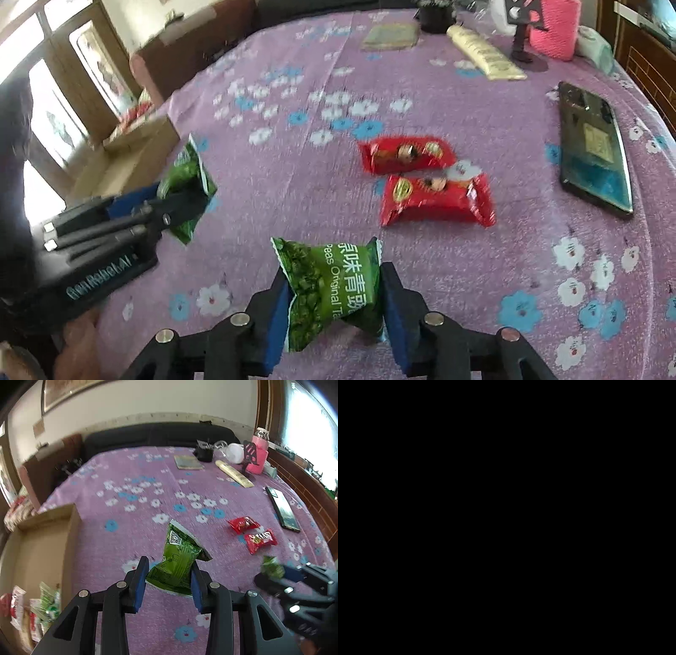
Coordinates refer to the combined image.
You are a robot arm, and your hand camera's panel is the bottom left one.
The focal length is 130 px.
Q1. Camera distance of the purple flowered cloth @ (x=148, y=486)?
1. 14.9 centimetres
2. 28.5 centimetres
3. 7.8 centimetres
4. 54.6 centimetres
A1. 2

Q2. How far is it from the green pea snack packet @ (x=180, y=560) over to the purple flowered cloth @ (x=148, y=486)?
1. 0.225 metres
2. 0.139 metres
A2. 1

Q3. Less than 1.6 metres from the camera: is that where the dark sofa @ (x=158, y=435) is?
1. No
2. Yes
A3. 2

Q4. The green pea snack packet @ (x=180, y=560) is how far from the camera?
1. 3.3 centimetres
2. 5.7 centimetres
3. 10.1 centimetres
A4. 3

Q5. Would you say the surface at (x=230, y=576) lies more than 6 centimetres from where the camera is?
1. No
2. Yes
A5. 2

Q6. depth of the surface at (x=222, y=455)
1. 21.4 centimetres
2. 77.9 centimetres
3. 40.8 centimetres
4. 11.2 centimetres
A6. 3

